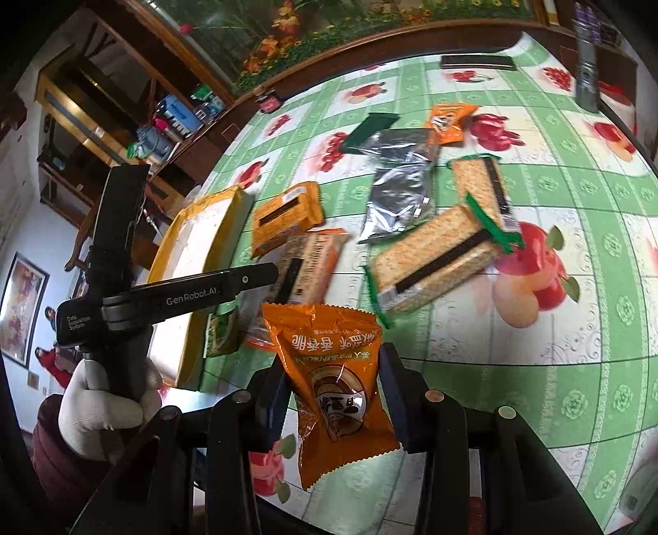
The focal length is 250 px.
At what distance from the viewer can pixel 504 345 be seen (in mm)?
140

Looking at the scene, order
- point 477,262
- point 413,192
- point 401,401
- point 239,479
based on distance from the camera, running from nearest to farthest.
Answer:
1. point 239,479
2. point 401,401
3. point 477,262
4. point 413,192

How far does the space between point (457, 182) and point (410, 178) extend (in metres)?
0.044

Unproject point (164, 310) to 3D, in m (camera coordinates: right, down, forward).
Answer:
(-0.090, 0.015, 0.111)

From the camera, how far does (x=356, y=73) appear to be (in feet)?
1.499

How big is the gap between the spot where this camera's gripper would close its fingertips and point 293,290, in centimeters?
10.4

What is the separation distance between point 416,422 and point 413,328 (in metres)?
0.113

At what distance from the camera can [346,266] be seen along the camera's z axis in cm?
22.8

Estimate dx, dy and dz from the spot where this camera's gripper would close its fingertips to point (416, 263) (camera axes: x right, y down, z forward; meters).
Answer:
(0.055, -0.050, 0.039)

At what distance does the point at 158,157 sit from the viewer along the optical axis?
1.327m

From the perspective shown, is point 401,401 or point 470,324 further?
point 470,324

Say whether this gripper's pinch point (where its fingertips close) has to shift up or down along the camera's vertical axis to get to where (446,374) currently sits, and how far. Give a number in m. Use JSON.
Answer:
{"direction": "down", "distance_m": 0.025}

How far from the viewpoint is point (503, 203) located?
0.528ft

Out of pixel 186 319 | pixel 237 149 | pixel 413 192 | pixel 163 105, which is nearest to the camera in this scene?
pixel 413 192

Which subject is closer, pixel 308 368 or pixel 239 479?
pixel 239 479

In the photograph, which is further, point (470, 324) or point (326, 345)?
point (470, 324)

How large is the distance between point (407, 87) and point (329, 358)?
1.490 ft

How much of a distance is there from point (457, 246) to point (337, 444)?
0.135 m

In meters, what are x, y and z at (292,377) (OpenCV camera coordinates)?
(-0.017, 0.037, 0.094)

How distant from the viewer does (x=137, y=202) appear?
109mm

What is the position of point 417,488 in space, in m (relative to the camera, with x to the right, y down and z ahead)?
(0.055, 0.138, 0.122)

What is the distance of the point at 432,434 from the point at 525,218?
194 millimetres

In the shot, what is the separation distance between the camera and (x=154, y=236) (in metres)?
2.654

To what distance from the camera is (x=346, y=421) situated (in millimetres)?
99

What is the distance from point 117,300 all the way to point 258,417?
9.5 centimetres

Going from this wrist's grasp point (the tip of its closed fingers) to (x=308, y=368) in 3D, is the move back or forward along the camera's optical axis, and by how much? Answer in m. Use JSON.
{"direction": "back", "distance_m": 0.028}

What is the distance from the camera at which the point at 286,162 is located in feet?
1.222
